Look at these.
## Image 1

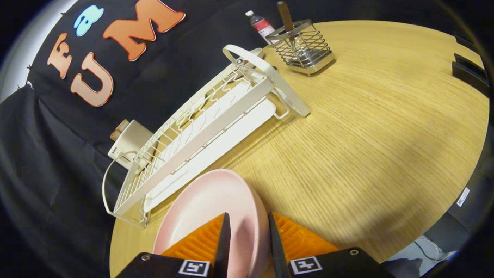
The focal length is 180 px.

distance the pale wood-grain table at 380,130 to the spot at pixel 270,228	14.7 cm
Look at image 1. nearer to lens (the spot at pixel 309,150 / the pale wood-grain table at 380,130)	The pale wood-grain table at 380,130
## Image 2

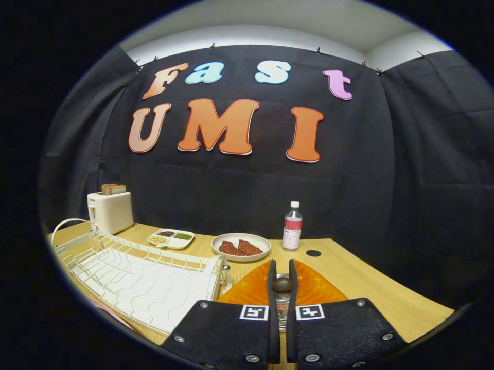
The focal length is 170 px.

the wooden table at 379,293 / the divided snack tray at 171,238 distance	62.1 cm
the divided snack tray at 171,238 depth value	51.2 cm
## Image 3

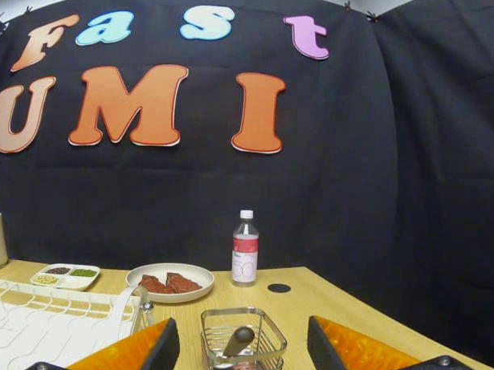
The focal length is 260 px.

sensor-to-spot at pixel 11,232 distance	58.6 cm
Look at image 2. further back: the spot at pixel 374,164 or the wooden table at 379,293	The spot at pixel 374,164
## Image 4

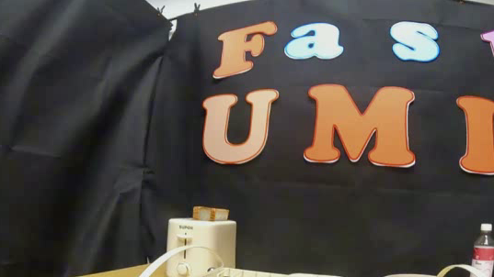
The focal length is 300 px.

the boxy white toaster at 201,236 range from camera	61.1 cm
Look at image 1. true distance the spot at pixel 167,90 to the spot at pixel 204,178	70.5 cm
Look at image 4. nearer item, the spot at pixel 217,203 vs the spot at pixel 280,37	The spot at pixel 217,203
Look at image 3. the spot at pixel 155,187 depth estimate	71.2 cm
